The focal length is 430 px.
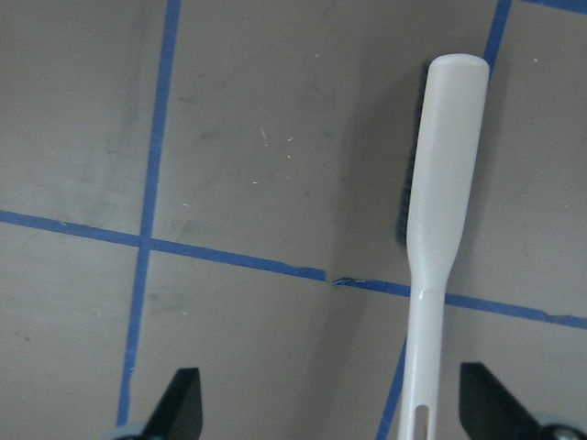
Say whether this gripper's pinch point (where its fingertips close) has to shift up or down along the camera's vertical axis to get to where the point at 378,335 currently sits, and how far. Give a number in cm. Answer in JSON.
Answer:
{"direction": "down", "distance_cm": 4.0}

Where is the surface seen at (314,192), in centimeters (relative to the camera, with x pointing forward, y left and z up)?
(33.9, -1.5, 2.4)

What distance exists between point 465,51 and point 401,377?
0.27m

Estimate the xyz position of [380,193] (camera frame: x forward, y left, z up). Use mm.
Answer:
(338, -68, 22)

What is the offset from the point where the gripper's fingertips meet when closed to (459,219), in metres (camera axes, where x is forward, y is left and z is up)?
(0.128, -0.100, 0.059)

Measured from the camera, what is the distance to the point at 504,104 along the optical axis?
31.9cm

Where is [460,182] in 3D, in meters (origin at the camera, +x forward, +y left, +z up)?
(0.283, -0.111, 0.026)

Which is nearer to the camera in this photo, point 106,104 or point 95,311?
point 106,104

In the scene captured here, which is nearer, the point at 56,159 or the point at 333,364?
the point at 56,159

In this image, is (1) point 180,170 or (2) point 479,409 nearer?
(2) point 479,409

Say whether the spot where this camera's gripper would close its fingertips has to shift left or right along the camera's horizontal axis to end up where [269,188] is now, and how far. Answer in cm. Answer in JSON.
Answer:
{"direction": "left", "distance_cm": 3.3}

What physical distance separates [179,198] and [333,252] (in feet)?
0.43

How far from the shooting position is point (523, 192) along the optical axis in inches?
13.19

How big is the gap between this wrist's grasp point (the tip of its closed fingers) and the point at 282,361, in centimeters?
22.6

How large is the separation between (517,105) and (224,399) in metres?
0.35

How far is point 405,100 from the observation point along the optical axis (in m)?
0.32

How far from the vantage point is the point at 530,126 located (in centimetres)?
32.3

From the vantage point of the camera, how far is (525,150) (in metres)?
0.33

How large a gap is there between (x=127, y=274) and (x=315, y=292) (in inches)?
6.25

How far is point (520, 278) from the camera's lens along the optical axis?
0.35m

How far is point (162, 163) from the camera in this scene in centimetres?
33.7

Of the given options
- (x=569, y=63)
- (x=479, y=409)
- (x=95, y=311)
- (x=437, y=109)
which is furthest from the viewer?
(x=95, y=311)

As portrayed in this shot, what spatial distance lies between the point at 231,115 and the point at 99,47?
4.30 inches

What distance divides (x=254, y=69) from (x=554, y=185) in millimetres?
250

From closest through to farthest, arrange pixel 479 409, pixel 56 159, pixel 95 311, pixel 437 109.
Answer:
pixel 479 409, pixel 437 109, pixel 56 159, pixel 95 311

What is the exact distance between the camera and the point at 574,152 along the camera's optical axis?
0.33 m

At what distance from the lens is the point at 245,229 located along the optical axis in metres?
0.35
